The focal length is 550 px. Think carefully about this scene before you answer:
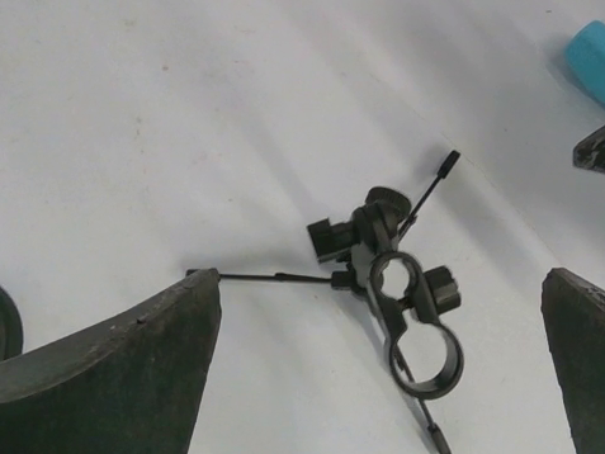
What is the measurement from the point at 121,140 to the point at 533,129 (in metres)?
0.318

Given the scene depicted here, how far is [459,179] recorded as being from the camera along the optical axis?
1.325 feet

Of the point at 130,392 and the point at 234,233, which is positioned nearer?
the point at 130,392

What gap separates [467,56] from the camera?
0.429 m

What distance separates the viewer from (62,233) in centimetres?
42.1

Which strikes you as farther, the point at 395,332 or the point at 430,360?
the point at 430,360

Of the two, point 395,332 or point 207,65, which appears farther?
point 207,65

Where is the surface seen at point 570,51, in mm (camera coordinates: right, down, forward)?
(207, -136, 392)

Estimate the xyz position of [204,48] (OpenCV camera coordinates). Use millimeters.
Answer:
(-76, -143, 450)

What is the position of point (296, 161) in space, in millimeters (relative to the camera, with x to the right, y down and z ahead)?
(-3, -50, 419)

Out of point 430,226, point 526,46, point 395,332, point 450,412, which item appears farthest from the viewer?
point 526,46

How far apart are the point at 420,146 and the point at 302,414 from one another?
0.212 metres

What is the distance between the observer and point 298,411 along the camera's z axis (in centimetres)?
37.5

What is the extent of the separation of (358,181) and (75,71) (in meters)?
0.239

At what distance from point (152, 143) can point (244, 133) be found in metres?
0.069

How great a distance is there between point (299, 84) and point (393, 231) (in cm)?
25.9

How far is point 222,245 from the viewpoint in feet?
1.339

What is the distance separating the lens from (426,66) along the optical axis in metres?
0.429

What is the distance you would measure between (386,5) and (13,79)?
11.80 inches

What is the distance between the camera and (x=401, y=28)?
17.31 inches

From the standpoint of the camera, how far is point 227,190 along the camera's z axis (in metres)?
0.418

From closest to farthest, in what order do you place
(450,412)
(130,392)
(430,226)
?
(130,392) < (450,412) < (430,226)

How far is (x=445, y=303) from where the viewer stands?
0.203 meters
